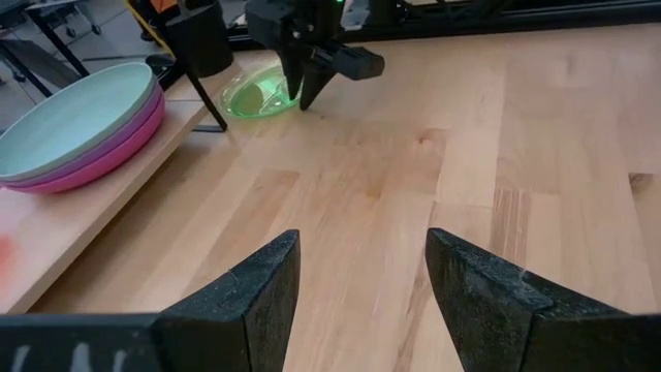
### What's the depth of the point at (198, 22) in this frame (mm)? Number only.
512

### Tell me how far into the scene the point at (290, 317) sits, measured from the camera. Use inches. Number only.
3.7

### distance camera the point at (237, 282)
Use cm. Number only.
7.0

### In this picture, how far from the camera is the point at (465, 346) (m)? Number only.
0.082

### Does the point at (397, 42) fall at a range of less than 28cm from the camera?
no

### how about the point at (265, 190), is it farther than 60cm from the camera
no

